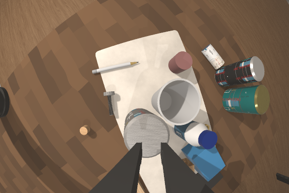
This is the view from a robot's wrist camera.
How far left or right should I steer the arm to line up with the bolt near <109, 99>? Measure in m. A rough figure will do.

Left 0.09 meters

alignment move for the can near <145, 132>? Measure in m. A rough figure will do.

Left 0.01 meters and up 0.01 meters

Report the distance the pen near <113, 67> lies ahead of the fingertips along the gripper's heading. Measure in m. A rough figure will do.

0.15 meters

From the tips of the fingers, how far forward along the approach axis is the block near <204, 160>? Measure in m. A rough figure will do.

0.10 meters

